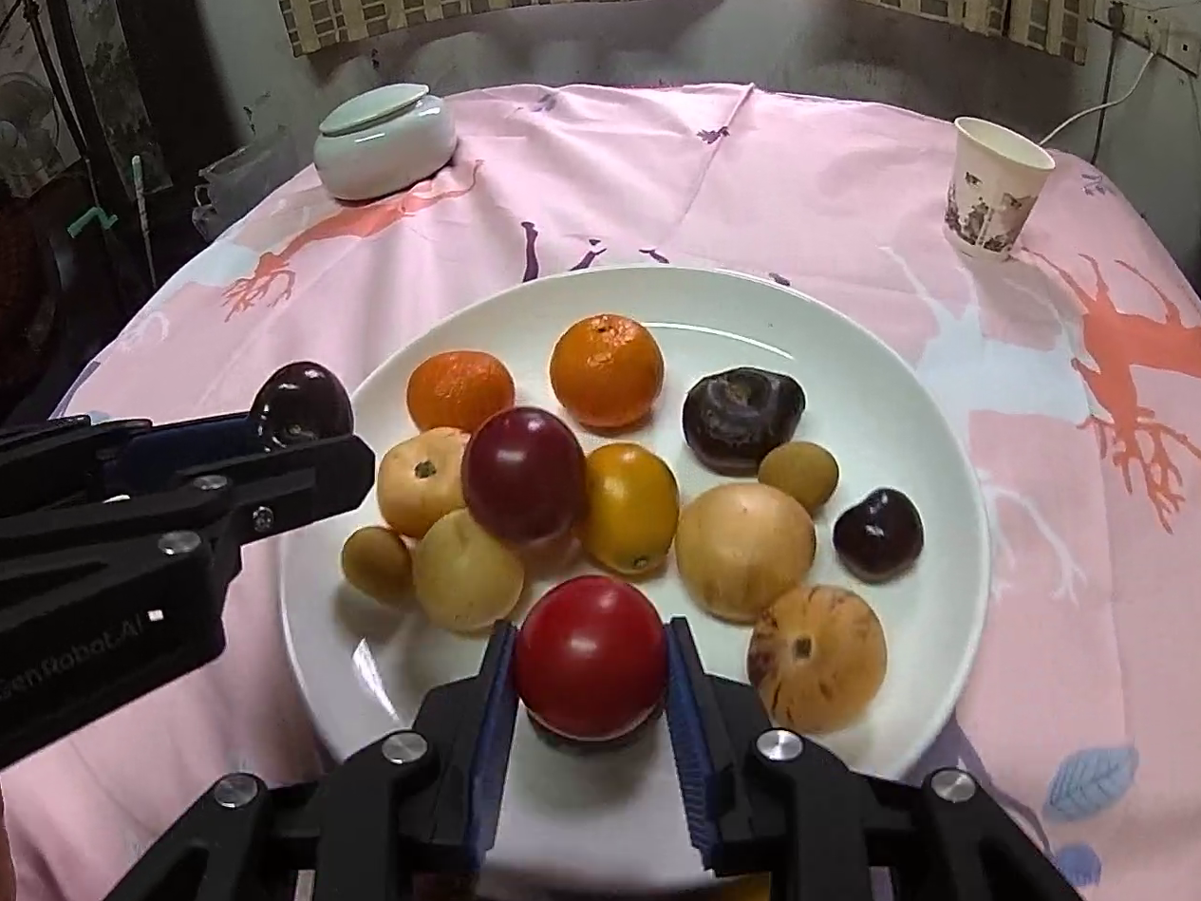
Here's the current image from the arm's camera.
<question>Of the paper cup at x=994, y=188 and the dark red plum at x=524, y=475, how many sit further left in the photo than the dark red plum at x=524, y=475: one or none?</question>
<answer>None.</answer>
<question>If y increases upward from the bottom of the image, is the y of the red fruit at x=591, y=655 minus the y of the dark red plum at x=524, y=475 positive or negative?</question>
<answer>Negative.</answer>
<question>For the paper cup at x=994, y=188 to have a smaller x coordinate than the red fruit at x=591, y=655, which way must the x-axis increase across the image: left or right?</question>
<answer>Left.</answer>
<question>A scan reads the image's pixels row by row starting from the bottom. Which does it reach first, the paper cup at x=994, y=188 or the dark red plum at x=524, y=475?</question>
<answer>The dark red plum.</answer>
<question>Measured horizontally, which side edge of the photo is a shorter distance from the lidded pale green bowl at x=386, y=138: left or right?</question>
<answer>Left.</answer>
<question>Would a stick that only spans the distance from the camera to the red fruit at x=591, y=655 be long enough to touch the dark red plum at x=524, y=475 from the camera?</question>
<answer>No.</answer>
